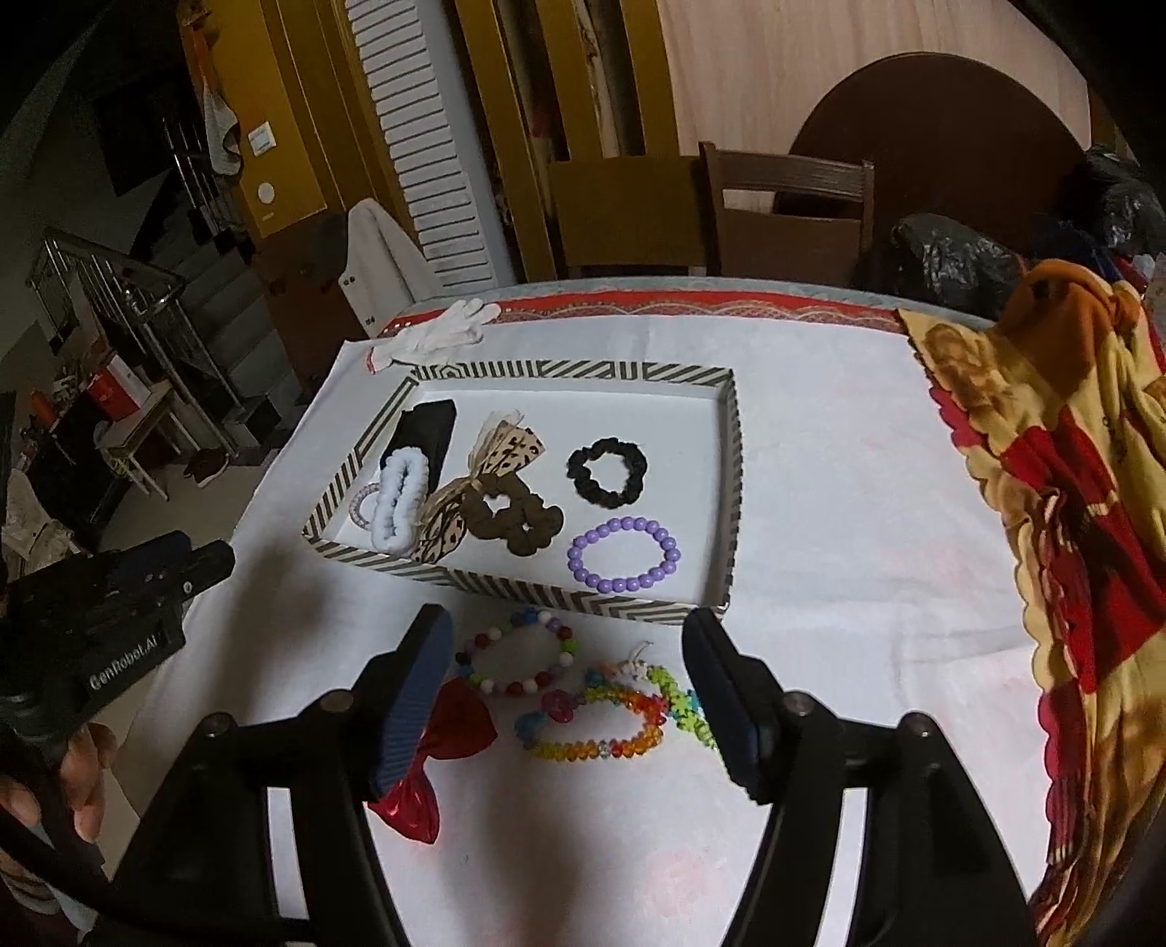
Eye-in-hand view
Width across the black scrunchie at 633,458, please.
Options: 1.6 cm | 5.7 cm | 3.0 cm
5.7 cm
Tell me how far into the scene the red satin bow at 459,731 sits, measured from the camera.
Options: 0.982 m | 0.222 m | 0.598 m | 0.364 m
0.222 m
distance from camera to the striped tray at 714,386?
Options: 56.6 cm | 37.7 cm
37.7 cm
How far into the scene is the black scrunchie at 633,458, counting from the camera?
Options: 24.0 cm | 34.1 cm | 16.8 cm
34.1 cm
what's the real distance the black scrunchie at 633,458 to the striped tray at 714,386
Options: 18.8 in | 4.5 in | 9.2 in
4.5 in
